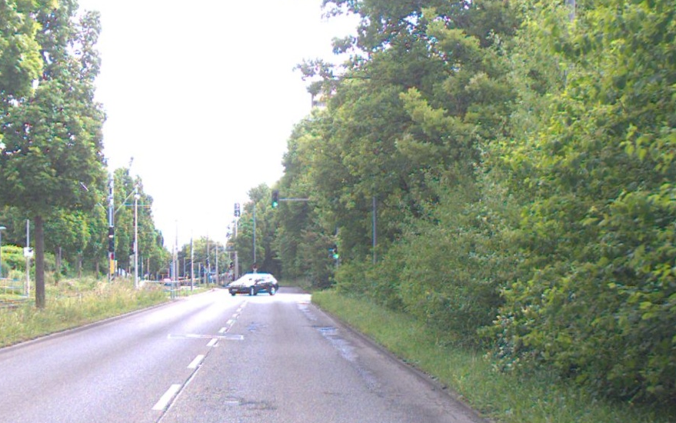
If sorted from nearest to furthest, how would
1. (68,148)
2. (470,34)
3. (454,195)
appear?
1. (454,195)
2. (470,34)
3. (68,148)

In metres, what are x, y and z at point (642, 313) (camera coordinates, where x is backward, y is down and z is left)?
(-9.30, 0.73, -2.26)

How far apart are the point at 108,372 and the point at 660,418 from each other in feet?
35.2

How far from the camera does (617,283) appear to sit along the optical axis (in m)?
8.85

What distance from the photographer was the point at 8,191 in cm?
3433

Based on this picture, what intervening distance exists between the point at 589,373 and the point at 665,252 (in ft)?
12.9

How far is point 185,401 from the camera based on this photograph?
49.0ft

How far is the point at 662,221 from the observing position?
9.37 meters

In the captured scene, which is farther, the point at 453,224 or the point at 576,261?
the point at 453,224

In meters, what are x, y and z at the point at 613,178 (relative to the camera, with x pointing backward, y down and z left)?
(-10.34, -0.26, -2.27)

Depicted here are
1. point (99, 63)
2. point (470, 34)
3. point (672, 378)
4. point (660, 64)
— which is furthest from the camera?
point (99, 63)

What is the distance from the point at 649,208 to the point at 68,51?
27124mm

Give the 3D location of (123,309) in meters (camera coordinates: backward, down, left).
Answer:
(-44.98, 3.41, 7.82)

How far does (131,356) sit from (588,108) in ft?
40.2

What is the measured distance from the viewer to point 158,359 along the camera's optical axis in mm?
21951

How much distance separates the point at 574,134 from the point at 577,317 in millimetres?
1651

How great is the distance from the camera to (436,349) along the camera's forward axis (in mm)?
20700

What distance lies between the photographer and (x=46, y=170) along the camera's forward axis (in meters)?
31.9

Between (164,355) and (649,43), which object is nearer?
(649,43)

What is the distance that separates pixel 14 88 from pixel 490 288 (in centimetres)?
918

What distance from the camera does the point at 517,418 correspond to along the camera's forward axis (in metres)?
11.7

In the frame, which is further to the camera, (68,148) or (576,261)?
(68,148)

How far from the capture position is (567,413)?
1060 centimetres
